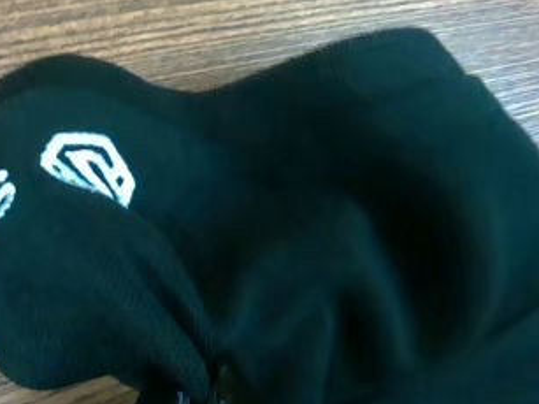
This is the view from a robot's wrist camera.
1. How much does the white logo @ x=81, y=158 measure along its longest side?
~2.1cm.
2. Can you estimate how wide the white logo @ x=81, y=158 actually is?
~1.3cm.
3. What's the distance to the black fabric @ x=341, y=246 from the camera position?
~14.5cm.
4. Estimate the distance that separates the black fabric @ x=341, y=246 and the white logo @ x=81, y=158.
~6.8cm.
